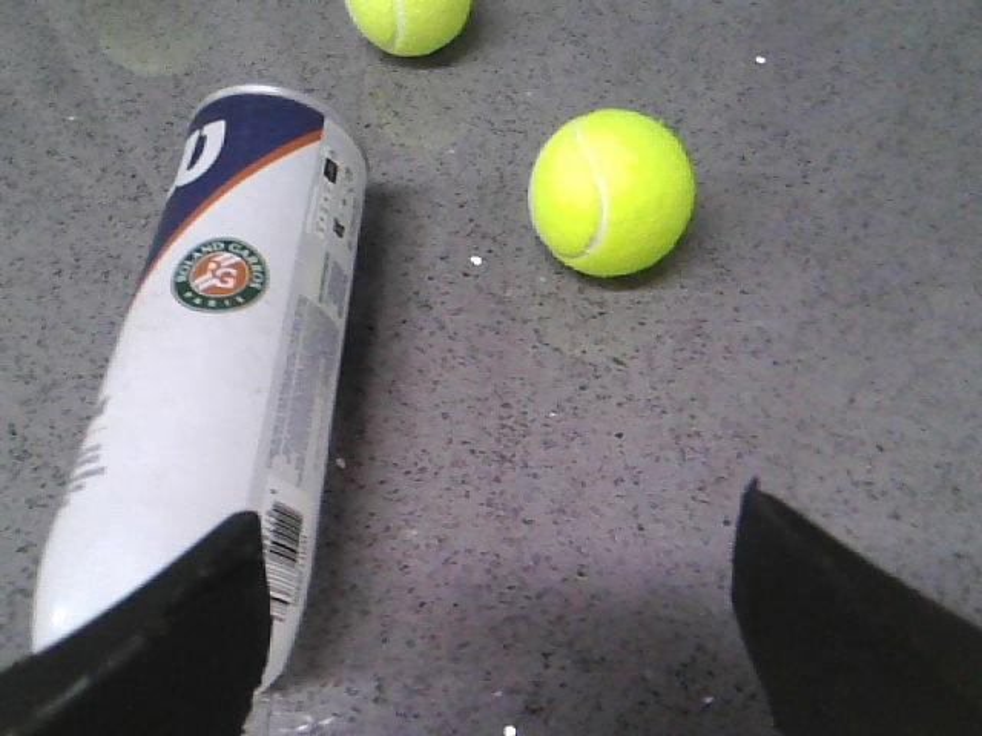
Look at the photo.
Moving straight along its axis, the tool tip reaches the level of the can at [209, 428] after 98 millimetres.
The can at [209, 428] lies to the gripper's left.
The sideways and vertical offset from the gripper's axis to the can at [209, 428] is 83 millimetres left and 27 millimetres down.
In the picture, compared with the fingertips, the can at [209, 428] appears higher.
